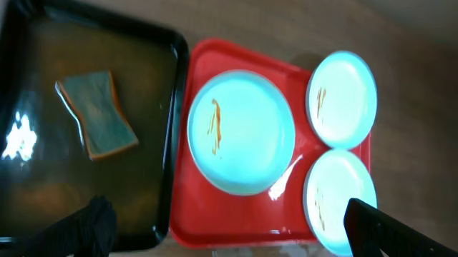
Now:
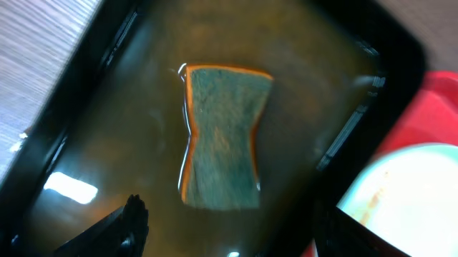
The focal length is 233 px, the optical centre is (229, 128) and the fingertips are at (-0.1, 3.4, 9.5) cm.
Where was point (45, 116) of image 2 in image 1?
out of view
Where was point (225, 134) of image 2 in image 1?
[96, 107]
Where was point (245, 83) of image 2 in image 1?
[94, 77]
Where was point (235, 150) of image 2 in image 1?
[107, 114]
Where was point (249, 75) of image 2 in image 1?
[95, 73]
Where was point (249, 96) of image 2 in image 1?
[100, 83]
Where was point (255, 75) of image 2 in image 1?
[98, 72]
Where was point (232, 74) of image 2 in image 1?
[85, 76]
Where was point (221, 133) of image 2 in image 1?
[92, 106]
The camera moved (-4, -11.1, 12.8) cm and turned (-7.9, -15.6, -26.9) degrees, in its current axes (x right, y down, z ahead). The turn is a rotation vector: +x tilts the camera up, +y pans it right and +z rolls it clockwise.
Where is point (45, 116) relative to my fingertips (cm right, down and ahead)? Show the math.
Match in image 1: out of view, so can't triangulate
Depth ~ 14.1 cm
Right of the camera ~ -11.3 cm
Down from the camera ~ -0.8 cm
From the fingertips = (right, down, depth) - fingertips = (-11.3, -0.8, 14.1) - (-0.1, 3.4, 9.5) = (-11.2, -4.2, 4.6) cm
Between the fingers? no
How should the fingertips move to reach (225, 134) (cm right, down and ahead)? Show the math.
Match in image 1: (96, 107)
Lens distortion: small
Corrected for the turn = (96, 107) rotated by (7.9, 15.6, 26.9) degrees = (194, 38)
Parallax in y = 38 - 134 = -96 px
Pixels from centre = 38 - 128 = -90 px
Depth = (focal length * move down - pixels from centre * move ahead) / parallax = (233 * (-11.1) - (-90) * 12.8) / (-96) = (-2586.3 - (-1152)) / (-96) = -1434.3 / (-96) = 14.9 cm
Right of the camera = (x - centre x) * depth / focal length = (225 - 229) * 14.9 / 233 = -0.3 cm
Down from the camera = (y - centre y) * depth / focal length = (134 - 128) * 14.9 / 233 = 0.4 cm
From the fingertips = (right, down, depth) - fingertips = (-0.3, 0.4, 14.9) - (-0.1, 3.4, 9.5) = (-0.2, -3.0, 5.4) cm
Between the fingers? no
